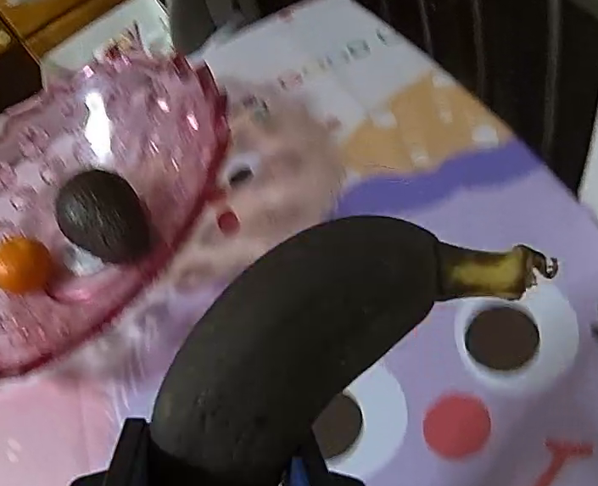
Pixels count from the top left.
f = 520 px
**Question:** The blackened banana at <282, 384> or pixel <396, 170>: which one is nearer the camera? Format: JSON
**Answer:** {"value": "blackened banana at <282, 384>"}

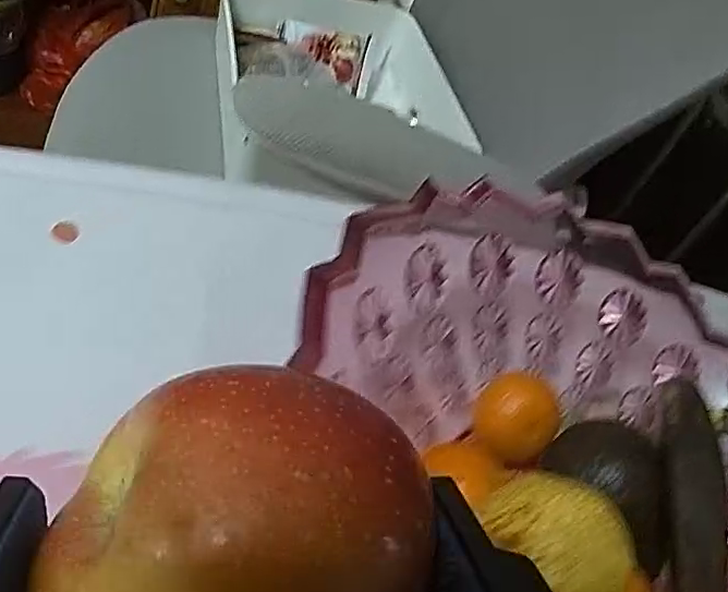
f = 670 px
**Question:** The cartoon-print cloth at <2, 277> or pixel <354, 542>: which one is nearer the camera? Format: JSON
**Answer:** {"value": "pixel <354, 542>"}

